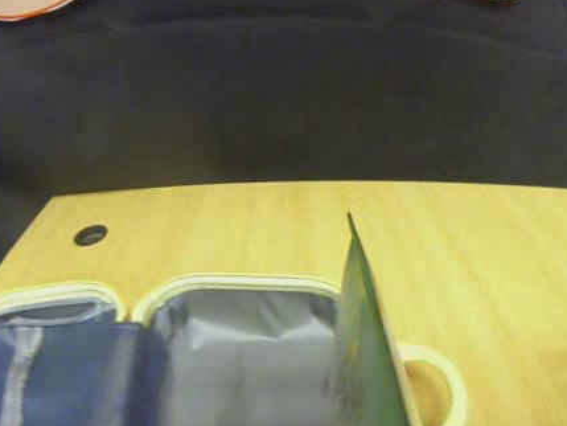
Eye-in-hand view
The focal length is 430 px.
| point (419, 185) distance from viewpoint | 0.741 meters |
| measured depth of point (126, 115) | 0.618 meters |
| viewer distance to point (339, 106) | 0.623 meters |
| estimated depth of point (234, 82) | 0.593 meters |
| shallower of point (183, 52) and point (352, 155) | Point (183, 52) |
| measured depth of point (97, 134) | 0.637 meters |
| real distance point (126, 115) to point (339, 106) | 0.327 meters |
